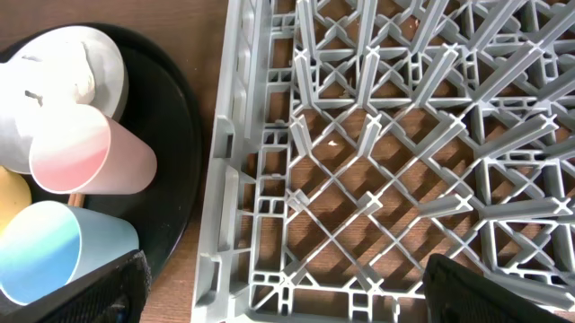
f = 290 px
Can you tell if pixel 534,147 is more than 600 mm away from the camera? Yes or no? no
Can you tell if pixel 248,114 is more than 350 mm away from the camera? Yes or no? no
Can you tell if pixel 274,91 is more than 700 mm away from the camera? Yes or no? no
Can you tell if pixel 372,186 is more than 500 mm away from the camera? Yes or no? no
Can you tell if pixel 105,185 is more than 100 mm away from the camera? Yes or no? yes
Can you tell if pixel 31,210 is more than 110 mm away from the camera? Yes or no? yes
